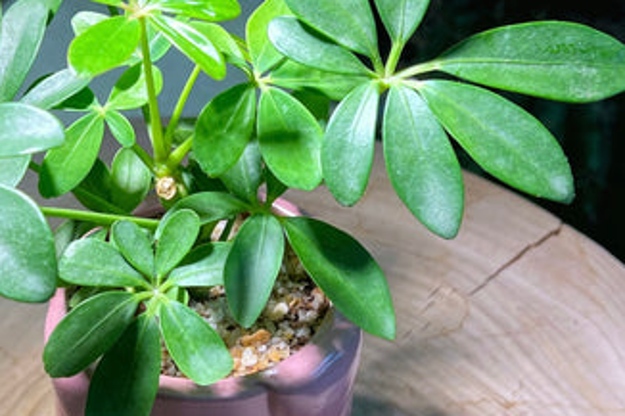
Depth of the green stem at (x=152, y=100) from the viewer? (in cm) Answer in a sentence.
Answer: The green stem at (x=152, y=100) has a depth from the camera of 53.1cm.
